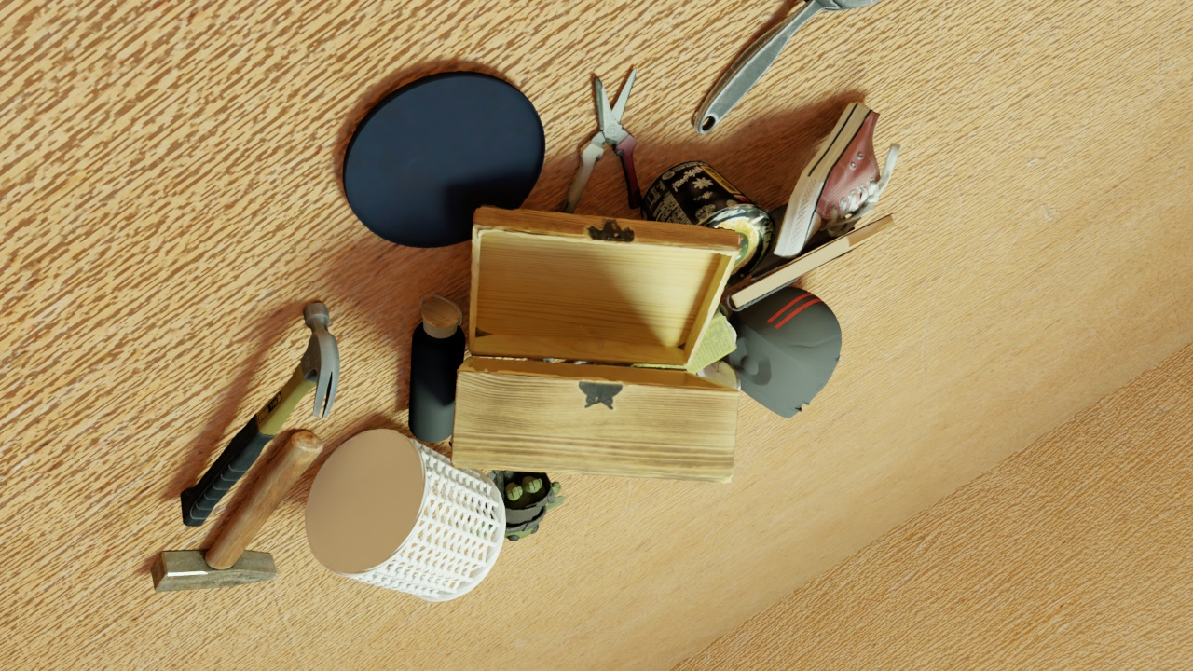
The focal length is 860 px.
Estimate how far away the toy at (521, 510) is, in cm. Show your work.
Opposite edges: (495, 486), (561, 486)
Real span parallel to the image plane ≈ 10.4 cm
Span in pixels = 561 - 495 = 66 px
Depth = focal length * real span / span in pixels = 860 * 10.4 / 66 = 135.5 cm
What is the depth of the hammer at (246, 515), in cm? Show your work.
Opposite edges: (157, 591), (322, 440)
Real span parallel to the image plane ≈ 28.6 cm
Span in pixels = sqrt((322 - 157)^2 + (591 - 440)^2) = 224 px
Depth = focal length * real span / span in pixels = 860 * 28.6 / 224 = 109.8 cm
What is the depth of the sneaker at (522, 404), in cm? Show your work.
Opposite edges: (454, 411), (612, 411)
Real span parallel to the image plane ≈ 21.3 cm
Span in pixels = 612 - 454 = 158 px
Depth = focal length * real span / span in pixels = 860 * 21.3 / 158 = 115.9 cm
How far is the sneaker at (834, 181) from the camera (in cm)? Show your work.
Opposite edges: (878, 113), (777, 256)
Real span parallel to the image plane ≈ 20.4 cm
Span in pixels = sqrt((878 - 777)^2 + (256 - 113)^2) = 175 px
Depth = focal length * real span / span in pixels = 860 * 20.4 / 175 = 100.3 cm
